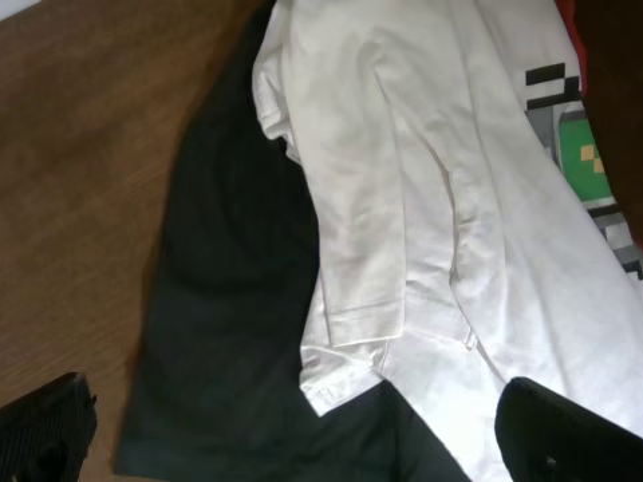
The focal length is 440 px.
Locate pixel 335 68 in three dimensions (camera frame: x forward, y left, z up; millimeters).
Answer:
(273, -9, 108)

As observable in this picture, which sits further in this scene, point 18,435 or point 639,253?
point 639,253

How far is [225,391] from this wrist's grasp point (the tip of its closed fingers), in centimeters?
19.4

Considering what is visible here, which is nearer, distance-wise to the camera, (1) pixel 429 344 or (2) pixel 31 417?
(2) pixel 31 417

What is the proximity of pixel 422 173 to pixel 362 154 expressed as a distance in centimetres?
3.9

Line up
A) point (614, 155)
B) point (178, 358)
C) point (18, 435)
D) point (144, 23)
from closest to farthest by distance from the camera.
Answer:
point (18, 435)
point (178, 358)
point (144, 23)
point (614, 155)

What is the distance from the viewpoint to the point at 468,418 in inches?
10.87

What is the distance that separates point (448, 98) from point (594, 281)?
5.74 inches

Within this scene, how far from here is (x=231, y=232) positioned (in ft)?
0.931

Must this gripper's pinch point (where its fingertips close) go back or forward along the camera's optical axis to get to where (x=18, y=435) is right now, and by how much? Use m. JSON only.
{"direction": "back", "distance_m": 0.027}

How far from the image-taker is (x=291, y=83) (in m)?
0.273

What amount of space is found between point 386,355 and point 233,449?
112 millimetres

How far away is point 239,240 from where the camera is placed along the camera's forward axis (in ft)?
0.931

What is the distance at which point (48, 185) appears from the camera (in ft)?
0.904

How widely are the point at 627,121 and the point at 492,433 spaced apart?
246 millimetres

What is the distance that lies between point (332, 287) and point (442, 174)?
0.323ft

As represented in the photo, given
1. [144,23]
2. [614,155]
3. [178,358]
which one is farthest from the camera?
[614,155]

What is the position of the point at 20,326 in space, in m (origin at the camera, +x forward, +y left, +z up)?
(0.263, 0.191, -0.054)

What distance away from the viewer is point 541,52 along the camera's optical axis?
28.0 centimetres

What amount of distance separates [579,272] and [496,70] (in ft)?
0.446

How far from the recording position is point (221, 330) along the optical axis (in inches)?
10.84

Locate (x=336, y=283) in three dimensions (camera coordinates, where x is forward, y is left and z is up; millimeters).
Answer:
(277, -9, -27)

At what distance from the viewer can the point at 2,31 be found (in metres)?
0.284

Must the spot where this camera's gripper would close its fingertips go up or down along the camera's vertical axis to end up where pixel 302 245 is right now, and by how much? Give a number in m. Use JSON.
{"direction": "up", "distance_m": 0.031}

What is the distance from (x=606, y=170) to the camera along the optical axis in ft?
1.065

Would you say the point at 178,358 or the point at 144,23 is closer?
the point at 178,358

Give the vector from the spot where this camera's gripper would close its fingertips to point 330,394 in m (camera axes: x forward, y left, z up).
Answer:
(0.180, -0.011, -0.062)
